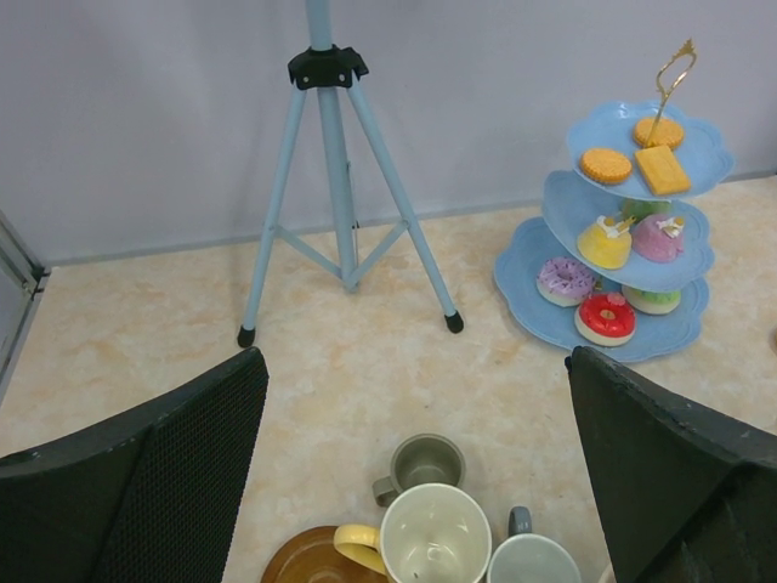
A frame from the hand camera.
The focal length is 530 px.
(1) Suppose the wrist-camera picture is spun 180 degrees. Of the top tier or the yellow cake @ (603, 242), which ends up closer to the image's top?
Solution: the yellow cake
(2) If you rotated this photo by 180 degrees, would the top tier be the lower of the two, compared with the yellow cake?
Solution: yes
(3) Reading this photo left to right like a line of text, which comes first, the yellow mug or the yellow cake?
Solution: the yellow mug
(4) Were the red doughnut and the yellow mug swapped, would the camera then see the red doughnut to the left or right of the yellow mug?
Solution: left
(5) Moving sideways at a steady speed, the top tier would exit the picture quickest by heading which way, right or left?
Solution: right
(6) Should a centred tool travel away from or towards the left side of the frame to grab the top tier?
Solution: away from
